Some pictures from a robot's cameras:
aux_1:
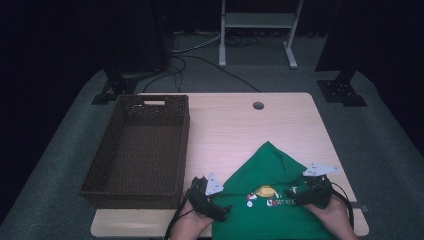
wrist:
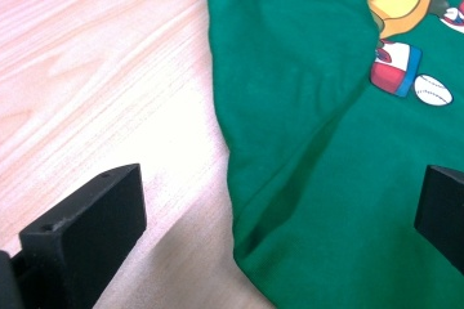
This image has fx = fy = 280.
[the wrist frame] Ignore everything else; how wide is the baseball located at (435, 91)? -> 0.7 inches
